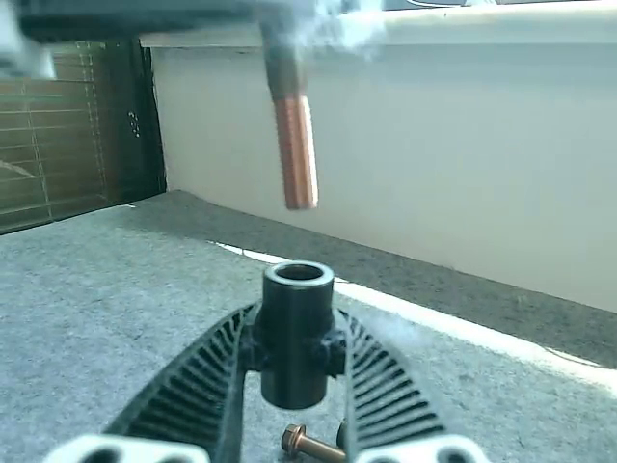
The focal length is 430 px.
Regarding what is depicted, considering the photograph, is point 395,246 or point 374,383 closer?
point 374,383

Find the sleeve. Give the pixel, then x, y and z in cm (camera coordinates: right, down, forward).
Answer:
[296,333], at (-0.6, 2.6, 11.2)

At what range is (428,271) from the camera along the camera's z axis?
0.504 m

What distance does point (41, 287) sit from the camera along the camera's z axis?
0.466m

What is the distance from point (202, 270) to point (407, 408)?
1.461 feet

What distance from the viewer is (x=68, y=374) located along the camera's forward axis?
1.111 ft

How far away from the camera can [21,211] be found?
0.655 m

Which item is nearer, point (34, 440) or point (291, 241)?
point (34, 440)

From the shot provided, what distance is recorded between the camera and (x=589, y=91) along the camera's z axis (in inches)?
15.23

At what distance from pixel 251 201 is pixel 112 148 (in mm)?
258

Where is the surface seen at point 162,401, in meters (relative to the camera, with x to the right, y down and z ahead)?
(-0.031, 0.033, 0.086)

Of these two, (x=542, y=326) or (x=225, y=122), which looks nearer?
(x=542, y=326)

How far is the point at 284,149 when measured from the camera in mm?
108

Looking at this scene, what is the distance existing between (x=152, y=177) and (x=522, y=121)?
24.48 inches

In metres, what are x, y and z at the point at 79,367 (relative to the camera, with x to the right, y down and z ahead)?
(-0.190, 0.108, 0.346)

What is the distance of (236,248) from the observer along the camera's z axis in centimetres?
56.2

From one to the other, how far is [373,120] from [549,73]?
0.190 meters

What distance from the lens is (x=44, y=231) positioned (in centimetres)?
61.4
